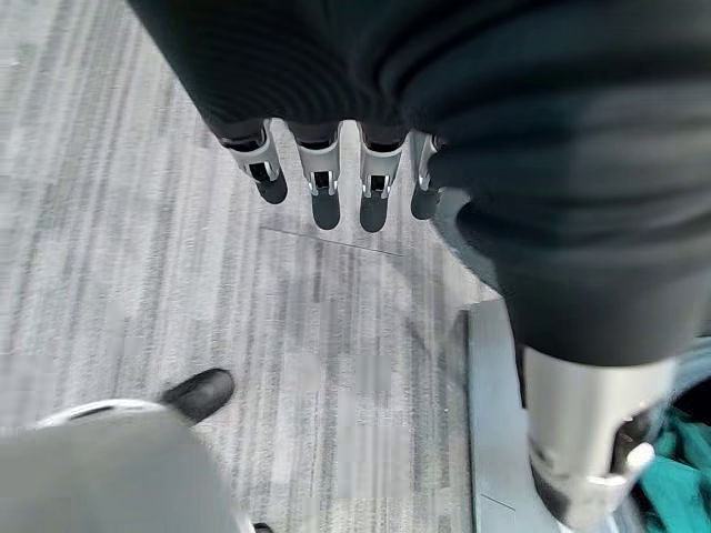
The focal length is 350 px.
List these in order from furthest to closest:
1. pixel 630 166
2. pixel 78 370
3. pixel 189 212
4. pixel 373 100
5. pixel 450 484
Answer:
pixel 450 484 → pixel 189 212 → pixel 78 370 → pixel 373 100 → pixel 630 166

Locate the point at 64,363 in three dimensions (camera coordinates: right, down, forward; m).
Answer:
(-0.384, 0.100, 0.446)

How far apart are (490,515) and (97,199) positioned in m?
0.779

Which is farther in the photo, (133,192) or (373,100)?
(133,192)

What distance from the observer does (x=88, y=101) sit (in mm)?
511

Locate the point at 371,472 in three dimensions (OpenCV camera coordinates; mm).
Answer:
(15, 315, 585)

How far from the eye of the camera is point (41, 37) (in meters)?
0.498

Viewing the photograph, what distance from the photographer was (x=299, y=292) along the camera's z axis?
590mm

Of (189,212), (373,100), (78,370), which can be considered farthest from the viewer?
(189,212)

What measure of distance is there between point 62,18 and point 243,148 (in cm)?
67.0

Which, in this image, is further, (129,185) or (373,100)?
(129,185)

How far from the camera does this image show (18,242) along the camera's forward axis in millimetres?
448

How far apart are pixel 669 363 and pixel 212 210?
0.591 metres

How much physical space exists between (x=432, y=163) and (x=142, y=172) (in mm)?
589

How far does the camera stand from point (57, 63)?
0.502 metres

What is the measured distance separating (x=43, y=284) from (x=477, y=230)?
584 millimetres

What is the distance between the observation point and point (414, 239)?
715mm

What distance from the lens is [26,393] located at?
425 millimetres

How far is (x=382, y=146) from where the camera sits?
0.123 metres

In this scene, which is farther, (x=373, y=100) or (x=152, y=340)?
(x=152, y=340)

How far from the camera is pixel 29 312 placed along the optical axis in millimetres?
440

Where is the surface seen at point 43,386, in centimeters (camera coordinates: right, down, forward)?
(-40.1, 12.7, 43.4)

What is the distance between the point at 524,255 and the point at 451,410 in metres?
0.674
